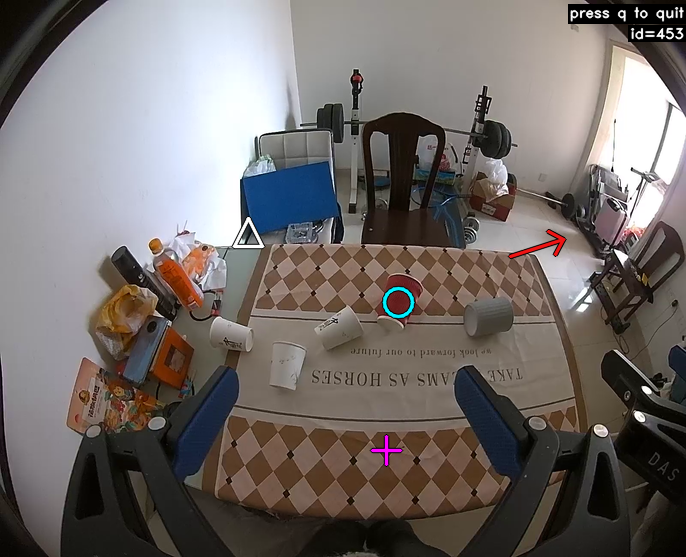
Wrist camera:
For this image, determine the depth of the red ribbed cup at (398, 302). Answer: Roughly 566 mm.
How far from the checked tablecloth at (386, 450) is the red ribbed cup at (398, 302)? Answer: Roughly 312 mm.
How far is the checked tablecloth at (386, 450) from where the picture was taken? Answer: Roughly 439 mm.
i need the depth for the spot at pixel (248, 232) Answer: Roughly 1291 mm.
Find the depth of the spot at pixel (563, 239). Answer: Roughly 1882 mm.
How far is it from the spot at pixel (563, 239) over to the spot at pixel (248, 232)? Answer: Roughly 2710 mm.
